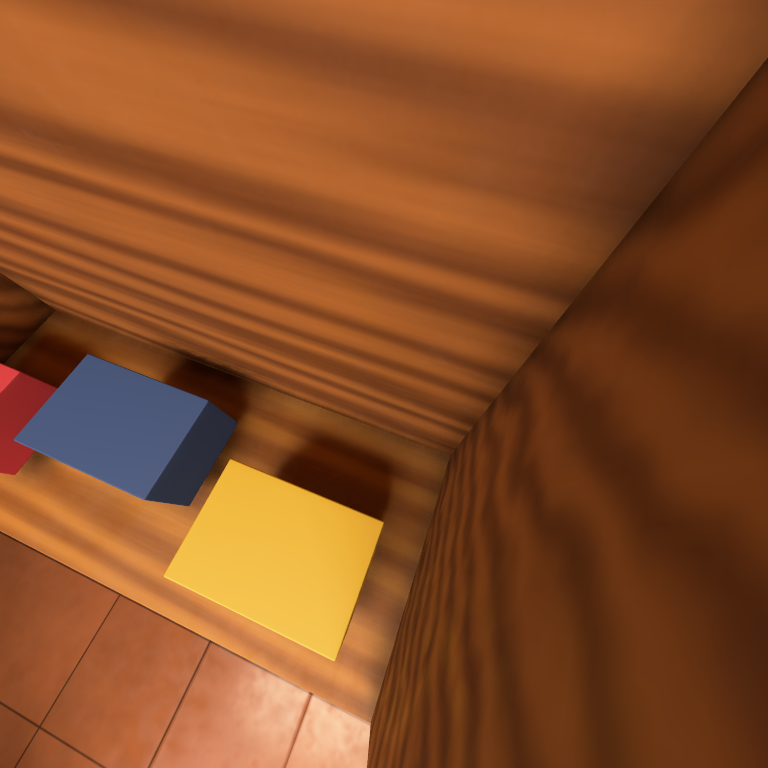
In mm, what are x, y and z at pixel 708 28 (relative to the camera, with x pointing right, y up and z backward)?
(78, 85, -78)

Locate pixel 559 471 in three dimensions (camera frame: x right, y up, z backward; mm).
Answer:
(61, -30, -113)

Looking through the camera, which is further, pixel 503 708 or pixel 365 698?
pixel 365 698

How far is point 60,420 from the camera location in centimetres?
37.7

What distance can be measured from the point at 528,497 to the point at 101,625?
173.6 centimetres

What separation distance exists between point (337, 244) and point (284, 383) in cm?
31.1

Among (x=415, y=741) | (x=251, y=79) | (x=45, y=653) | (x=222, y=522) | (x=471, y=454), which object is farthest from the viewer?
(x=45, y=653)

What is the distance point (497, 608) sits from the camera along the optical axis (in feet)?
0.413

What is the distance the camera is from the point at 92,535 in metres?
0.433

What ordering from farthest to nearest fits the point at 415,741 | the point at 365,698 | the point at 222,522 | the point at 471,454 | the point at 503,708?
the point at 365,698
the point at 222,522
the point at 471,454
the point at 415,741
the point at 503,708

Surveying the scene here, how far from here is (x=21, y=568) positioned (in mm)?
1275

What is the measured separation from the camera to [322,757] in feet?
3.436

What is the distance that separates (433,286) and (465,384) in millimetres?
111

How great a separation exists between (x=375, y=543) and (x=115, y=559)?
14.07 inches

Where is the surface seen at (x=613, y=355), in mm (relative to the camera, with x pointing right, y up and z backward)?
(72, 9, -104)

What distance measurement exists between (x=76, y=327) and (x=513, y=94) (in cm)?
74.2

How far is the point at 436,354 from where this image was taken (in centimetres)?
25.0

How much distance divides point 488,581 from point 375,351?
0.187 meters

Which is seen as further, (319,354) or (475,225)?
(319,354)

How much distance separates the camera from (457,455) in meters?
0.394

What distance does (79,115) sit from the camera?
0.173 m

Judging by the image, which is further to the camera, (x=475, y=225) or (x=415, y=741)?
(x=415, y=741)

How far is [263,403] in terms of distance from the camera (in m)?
0.509
